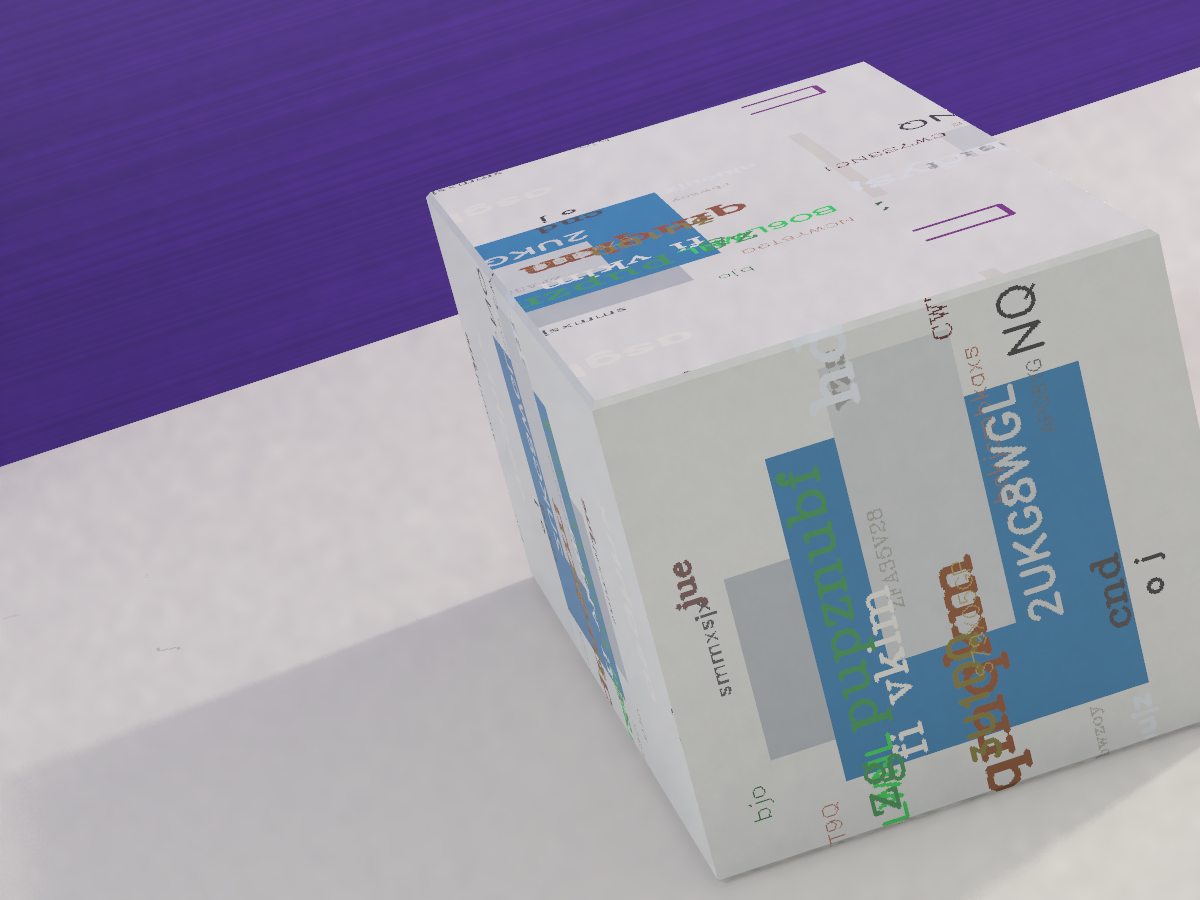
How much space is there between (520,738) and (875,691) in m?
0.077

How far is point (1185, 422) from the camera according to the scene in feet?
1.359

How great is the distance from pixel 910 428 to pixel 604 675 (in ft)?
0.276

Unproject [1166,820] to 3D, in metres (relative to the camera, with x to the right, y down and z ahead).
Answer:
(0.067, 0.044, 0.405)

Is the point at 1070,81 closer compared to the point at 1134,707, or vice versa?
the point at 1134,707

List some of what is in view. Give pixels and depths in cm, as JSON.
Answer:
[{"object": "box", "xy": [840, 454], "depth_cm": 40.6}]

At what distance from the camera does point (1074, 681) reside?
16.56 inches

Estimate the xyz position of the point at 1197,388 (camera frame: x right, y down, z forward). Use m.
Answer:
(0.095, -0.010, 0.540)

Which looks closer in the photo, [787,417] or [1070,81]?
[787,417]

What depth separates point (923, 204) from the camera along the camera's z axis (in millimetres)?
442

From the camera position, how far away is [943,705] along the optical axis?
0.418m

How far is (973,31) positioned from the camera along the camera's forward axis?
0.855 m

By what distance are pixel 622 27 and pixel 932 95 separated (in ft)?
0.275

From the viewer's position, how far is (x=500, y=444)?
1.708ft

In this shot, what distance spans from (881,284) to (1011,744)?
5.9cm

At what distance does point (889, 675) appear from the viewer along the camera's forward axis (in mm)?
415

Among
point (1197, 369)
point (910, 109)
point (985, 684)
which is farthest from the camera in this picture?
point (1197, 369)

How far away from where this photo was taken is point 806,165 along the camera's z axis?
47.5cm
